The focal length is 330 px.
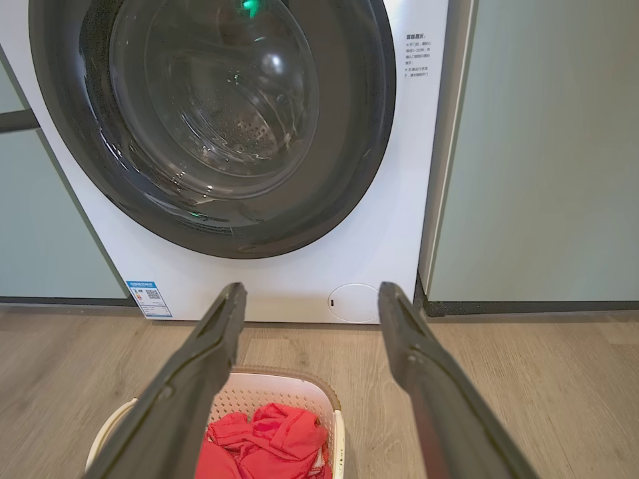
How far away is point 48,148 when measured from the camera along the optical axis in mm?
526

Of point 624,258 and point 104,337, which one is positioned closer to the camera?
point 624,258

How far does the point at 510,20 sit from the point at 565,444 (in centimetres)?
62.2

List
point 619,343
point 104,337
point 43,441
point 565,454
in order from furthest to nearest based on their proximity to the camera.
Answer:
point 104,337 > point 619,343 > point 43,441 > point 565,454

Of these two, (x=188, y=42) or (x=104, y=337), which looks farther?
(x=104, y=337)

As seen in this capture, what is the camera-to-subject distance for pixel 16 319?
2.754ft

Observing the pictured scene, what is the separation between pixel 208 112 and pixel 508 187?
0.481 m

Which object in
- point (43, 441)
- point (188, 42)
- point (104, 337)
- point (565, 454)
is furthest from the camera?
point (104, 337)

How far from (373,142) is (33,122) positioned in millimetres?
543

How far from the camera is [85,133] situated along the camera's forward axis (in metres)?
0.475

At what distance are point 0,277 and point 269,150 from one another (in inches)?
29.95

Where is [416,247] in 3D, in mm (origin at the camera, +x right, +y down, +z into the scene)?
(168, 13, 582)

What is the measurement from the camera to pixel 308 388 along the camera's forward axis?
471 mm

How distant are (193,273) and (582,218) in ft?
2.319

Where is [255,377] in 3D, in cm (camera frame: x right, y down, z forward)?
(-9.8, 20.8, 49.1)

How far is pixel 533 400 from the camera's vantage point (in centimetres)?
57.5

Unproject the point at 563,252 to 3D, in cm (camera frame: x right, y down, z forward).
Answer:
(43.2, 2.3, 58.9)

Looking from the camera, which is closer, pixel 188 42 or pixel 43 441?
pixel 188 42

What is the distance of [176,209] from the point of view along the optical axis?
1.792 feet

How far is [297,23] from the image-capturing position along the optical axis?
15.25 inches

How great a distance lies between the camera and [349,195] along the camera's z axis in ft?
1.590

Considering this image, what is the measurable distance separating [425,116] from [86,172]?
1.724 ft

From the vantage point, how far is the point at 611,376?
0.602 meters
